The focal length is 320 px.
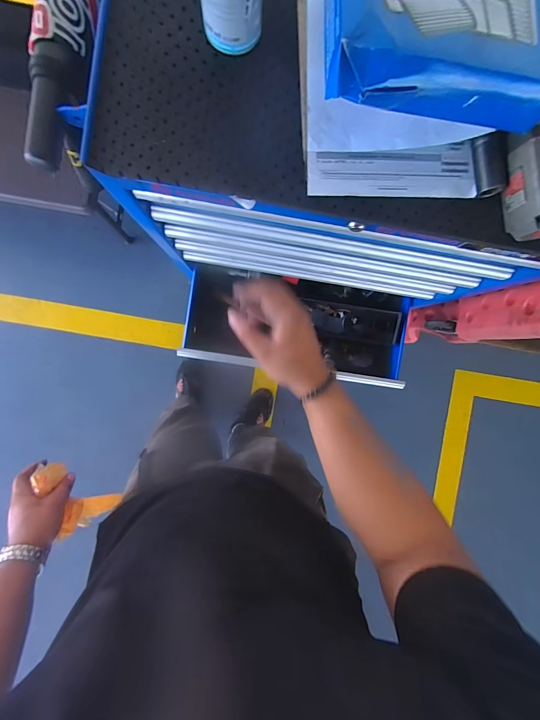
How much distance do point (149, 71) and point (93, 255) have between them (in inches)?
44.80

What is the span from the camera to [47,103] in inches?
16.01

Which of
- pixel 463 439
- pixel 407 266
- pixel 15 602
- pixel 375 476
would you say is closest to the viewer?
pixel 375 476

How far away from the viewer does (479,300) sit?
2.404 feet

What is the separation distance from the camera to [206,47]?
1.232 ft

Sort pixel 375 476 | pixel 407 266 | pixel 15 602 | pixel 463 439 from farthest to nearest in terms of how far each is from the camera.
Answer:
pixel 463 439 > pixel 407 266 > pixel 15 602 > pixel 375 476

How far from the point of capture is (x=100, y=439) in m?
1.473

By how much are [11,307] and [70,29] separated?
4.024ft

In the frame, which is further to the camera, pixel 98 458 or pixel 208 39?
pixel 98 458

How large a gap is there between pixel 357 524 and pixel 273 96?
509 millimetres

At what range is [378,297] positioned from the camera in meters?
0.905

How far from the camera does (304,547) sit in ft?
1.548

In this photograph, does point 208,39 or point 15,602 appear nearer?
point 208,39

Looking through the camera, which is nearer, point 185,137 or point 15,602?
point 185,137

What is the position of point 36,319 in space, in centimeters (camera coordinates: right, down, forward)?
(-95.6, -16.8, 132.5)

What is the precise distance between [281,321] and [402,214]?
0.448m

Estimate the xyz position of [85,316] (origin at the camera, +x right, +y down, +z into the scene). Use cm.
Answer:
(-77.2, -18.0, 134.9)

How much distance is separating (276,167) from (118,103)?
19.5cm

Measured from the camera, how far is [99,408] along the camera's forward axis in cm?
145.9

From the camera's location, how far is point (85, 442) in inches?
57.69

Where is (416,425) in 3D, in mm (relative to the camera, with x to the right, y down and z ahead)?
(662, 297, 1462)

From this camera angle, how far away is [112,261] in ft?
4.488

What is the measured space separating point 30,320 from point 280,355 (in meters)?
1.391
